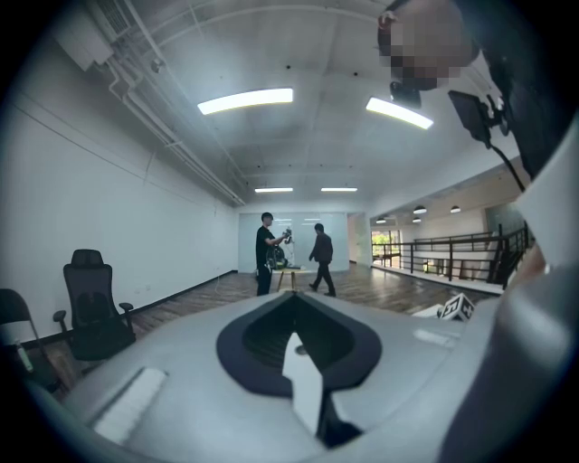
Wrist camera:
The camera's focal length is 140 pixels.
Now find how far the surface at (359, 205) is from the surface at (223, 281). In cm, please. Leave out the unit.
518.4

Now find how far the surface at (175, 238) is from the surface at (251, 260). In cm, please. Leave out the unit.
268.9

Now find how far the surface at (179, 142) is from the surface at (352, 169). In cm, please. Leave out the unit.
448.3

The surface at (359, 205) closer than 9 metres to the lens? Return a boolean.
true

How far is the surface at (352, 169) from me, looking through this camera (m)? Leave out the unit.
4.025

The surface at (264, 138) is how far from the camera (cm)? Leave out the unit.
272.4

